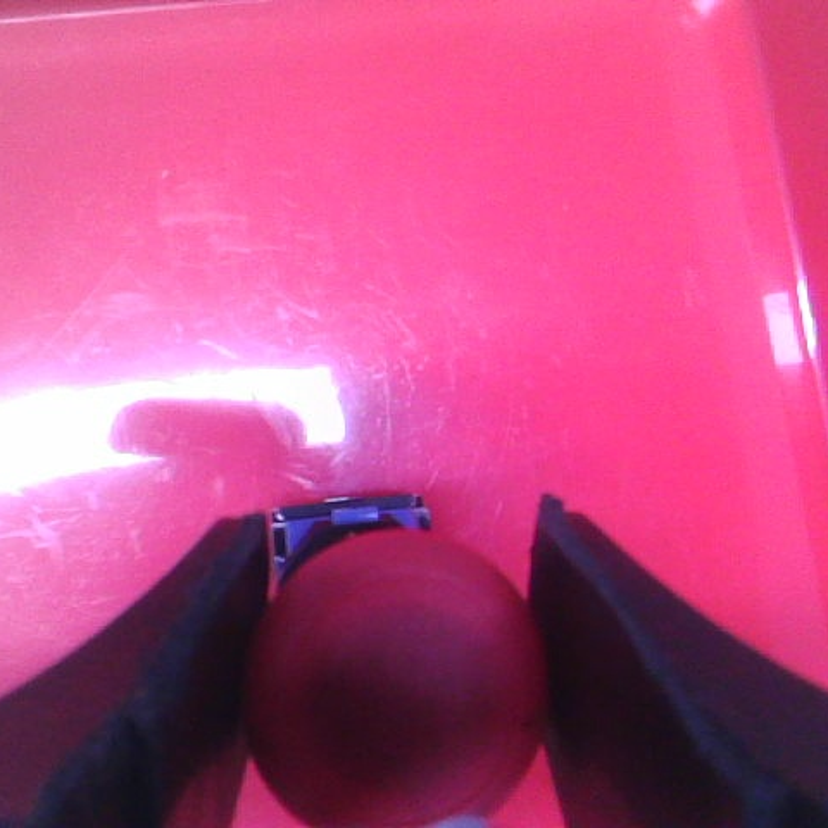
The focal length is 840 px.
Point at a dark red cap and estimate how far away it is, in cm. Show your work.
Location: (397, 682)
Opposite edges: (247, 677), (544, 677)
Apparent span = 544 - 247 = 297 px
True span: about 3.5 cm
Distance from the camera = focal length * true span / apparent span = 840 * 3.5 / 297 = 9.9 cm
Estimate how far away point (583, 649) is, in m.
0.094
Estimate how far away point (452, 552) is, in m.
0.104
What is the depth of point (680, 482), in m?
0.194
